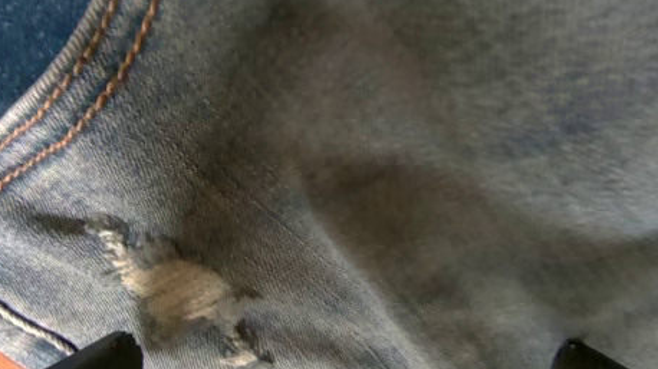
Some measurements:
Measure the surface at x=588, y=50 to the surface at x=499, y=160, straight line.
0.8in
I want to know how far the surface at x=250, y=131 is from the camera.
3.3in
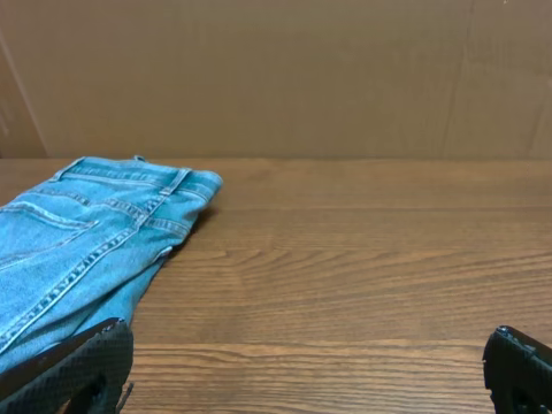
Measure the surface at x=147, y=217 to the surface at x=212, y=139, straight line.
10.0in
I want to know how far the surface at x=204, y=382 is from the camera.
10.7in
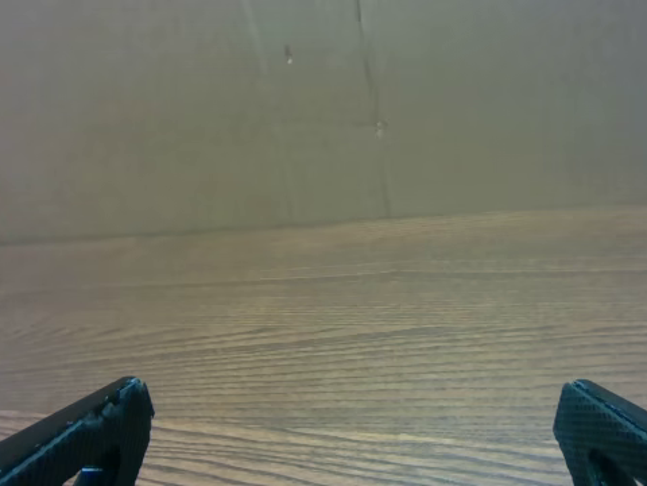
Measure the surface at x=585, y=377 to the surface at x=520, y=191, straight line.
12.5in
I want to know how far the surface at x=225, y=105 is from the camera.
24.4in
